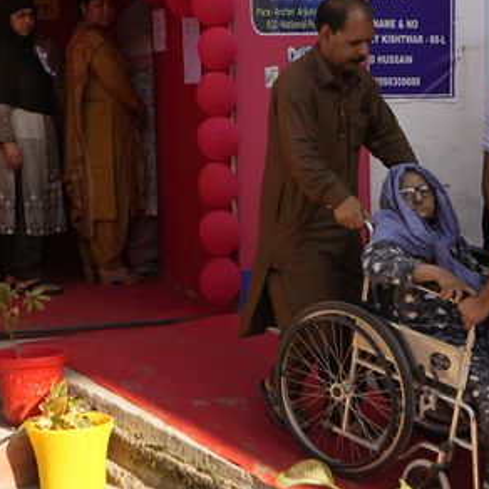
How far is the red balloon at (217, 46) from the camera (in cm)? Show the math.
Opposite edges: (217, 26), (217, 71)
Actual size: about 22.1 cm
Size in pixels = 71 - 26 = 45 px
Focal length: about 1220 px
Distance = focal length * actual size / size in pixels = 1220 * 22.1 / 45 = 599.2 cm
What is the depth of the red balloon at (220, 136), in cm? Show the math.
Opposite edges: (218, 116), (218, 161)
Actual size: about 22.5 cm
Size in pixels = 161 - 116 = 45 px
Distance = focal length * actual size / size in pixels = 1220 * 22.5 / 45 = 610.0 cm
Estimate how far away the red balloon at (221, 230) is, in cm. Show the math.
Opposite edges: (219, 210), (219, 256)
Actual size: about 23.4 cm
Size in pixels = 256 - 210 = 46 px
Distance = focal length * actual size / size in pixels = 1220 * 23.4 / 46 = 620.6 cm
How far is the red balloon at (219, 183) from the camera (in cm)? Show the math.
Opposite edges: (216, 163), (216, 208)
Actual size: about 22.9 cm
Size in pixels = 208 - 163 = 45 px
Distance = focal length * actual size / size in pixels = 1220 * 22.9 / 45 = 620.8 cm
